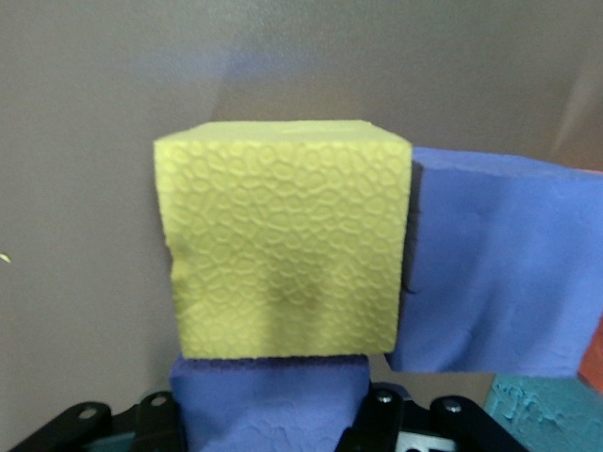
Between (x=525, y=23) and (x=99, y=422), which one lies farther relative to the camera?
(x=525, y=23)

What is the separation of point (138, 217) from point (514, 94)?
0.513 ft

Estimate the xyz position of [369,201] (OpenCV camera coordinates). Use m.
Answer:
(0.015, -0.006, 0.084)

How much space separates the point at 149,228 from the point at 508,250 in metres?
0.130

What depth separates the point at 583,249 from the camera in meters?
0.094

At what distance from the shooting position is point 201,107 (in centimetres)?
13.6

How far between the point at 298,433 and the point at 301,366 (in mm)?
24

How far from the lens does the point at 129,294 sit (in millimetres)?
160

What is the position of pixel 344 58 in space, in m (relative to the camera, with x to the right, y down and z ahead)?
(0.015, -0.062, 0.132)

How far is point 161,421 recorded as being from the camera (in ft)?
0.329

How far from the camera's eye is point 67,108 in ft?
0.440

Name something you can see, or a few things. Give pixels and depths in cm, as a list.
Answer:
- yellow block (284, 246): 8.8 cm
- purple block (268, 408): 11.2 cm

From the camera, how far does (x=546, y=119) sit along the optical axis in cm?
14.1

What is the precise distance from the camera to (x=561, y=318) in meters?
0.101

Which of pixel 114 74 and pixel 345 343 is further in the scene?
pixel 114 74

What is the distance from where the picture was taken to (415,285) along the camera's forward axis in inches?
3.77

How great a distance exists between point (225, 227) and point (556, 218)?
0.268ft
